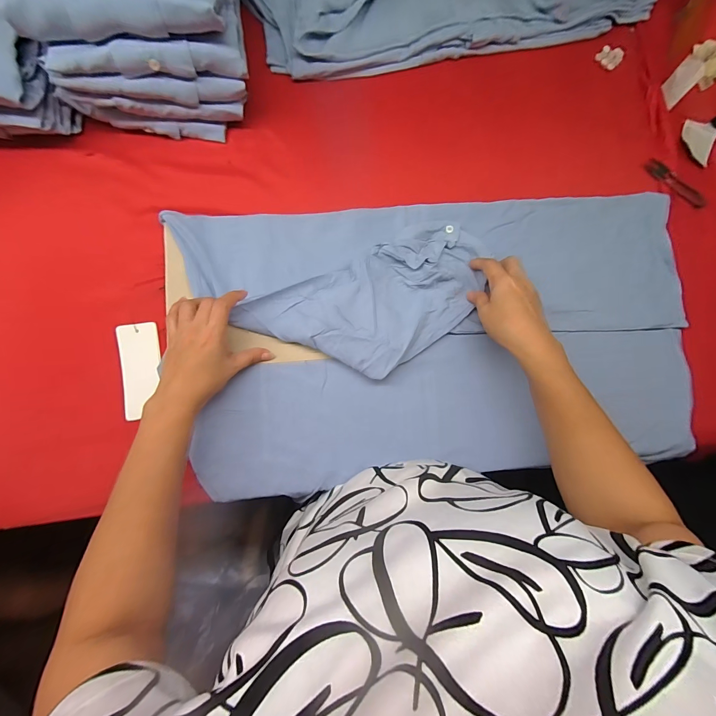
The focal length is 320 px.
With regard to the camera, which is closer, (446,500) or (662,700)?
(662,700)

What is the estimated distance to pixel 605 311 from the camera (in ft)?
1.474

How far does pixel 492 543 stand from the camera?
20.5 cm

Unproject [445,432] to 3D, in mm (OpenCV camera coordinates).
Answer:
(111, 95, 412)

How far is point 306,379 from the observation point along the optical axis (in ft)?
1.376

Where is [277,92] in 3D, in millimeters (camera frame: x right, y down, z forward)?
(-118, -387, 473)

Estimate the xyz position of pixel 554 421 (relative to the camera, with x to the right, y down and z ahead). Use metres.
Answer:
(0.209, 0.067, 0.345)

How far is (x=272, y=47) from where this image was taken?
1.547ft

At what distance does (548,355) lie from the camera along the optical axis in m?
0.345

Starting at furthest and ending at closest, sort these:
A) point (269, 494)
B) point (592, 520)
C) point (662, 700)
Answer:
1. point (269, 494)
2. point (592, 520)
3. point (662, 700)

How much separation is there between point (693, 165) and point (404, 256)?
19.36 inches

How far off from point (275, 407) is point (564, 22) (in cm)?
71.6

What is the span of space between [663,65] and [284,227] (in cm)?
64.3

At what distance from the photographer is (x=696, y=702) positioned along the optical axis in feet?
0.437

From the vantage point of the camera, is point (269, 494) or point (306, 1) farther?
point (306, 1)

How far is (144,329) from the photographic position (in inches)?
16.47

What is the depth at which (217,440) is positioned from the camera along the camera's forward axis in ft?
1.298

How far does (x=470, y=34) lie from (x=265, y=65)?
302 millimetres

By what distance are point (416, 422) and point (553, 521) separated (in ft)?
0.698

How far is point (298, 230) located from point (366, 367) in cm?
21.1

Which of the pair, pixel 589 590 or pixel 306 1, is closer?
pixel 589 590

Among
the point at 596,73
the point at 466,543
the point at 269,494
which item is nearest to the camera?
the point at 466,543

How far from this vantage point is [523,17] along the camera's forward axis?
48.1cm
